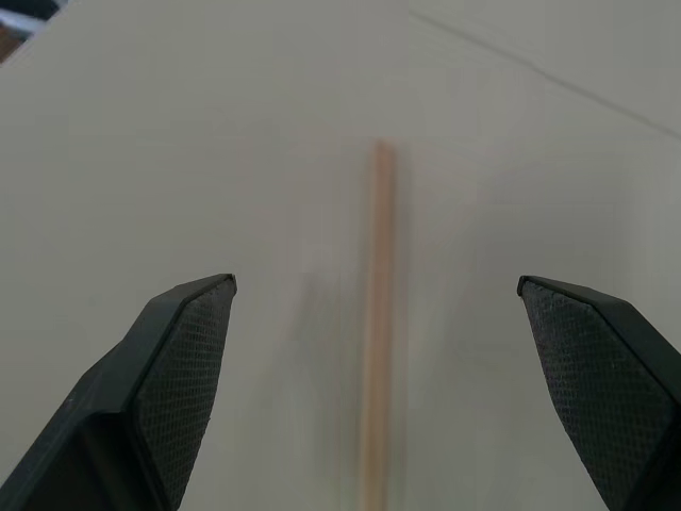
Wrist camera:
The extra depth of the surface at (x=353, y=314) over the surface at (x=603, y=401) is 7.6 cm.
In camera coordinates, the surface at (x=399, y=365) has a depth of 13.9 cm.
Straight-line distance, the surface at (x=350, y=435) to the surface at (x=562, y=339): 7.5 cm.
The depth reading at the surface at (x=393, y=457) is 13.0 cm.
